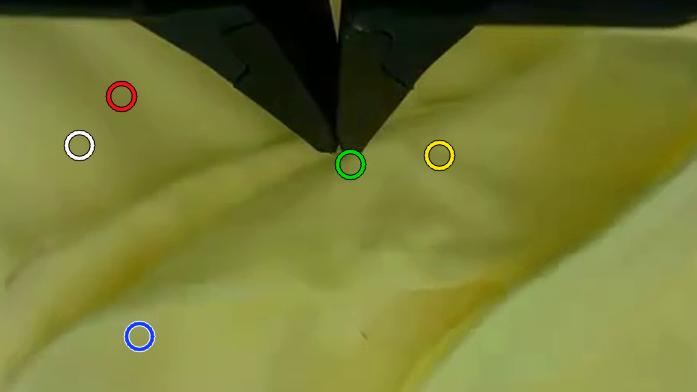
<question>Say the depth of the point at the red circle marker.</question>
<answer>Seen from the camera, the point at the red circle marker lies at a depth of 4.3 in.</answer>
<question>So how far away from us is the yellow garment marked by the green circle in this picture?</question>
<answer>From the lens, the yellow garment marked by the green circle is about 4.4 in away.</answer>
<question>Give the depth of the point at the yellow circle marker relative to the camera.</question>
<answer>The point at the yellow circle marker is at a depth of 4.4 in.</answer>
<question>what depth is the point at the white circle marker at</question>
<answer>The picture puts the point at the white circle marker at a depth of 4.3 in.</answer>
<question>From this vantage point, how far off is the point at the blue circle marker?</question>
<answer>The point at the blue circle marker is at a depth of 4.4 in.</answer>
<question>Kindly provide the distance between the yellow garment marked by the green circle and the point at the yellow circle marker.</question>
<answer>The straight-line distance between the yellow garment marked by the green circle and the point at the yellow circle marker is 0.8 in.</answer>
